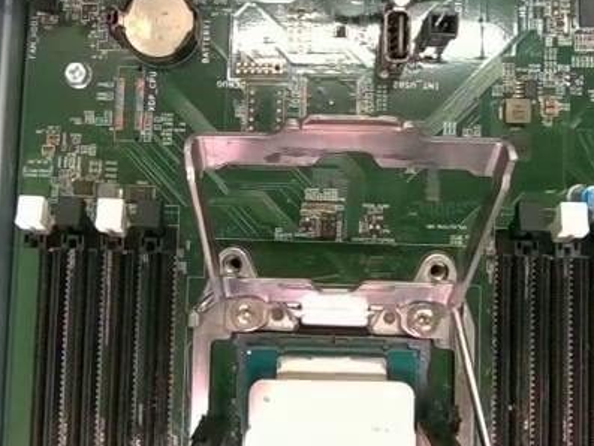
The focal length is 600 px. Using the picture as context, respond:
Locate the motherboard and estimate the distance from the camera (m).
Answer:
(302, 17), 0.166 m

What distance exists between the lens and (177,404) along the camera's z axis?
163mm

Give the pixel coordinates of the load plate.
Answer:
(347,145)

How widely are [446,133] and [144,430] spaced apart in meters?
0.116

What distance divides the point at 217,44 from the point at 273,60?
1.7cm

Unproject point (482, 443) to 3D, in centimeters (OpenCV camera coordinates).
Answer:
(4.9, 5.8, 16.0)

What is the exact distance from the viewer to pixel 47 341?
0.534 feet

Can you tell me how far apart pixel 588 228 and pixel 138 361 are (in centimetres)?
12.4

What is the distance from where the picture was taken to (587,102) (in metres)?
0.164

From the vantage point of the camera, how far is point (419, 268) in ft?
0.534

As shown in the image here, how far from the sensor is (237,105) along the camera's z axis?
16.6cm

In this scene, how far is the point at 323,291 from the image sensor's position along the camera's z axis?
16.0 centimetres

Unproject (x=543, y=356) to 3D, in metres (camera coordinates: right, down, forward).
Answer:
(0.065, 0.035, 0.160)

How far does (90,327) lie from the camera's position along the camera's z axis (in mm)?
163

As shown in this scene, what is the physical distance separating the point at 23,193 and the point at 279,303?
79 mm

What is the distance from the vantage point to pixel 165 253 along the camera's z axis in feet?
0.535
